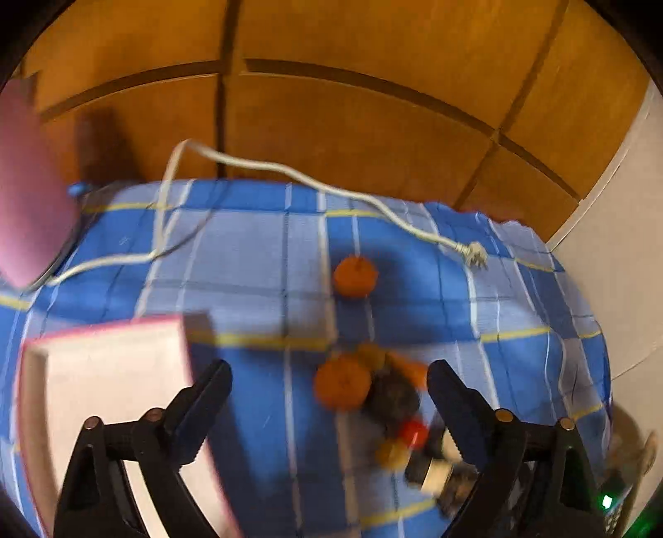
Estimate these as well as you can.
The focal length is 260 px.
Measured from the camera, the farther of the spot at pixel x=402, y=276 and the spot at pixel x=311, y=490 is the spot at pixel x=402, y=276.
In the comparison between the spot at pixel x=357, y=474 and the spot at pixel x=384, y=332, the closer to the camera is the spot at pixel x=357, y=474.
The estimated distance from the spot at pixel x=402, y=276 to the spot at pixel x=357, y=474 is 20.1 centimeters.
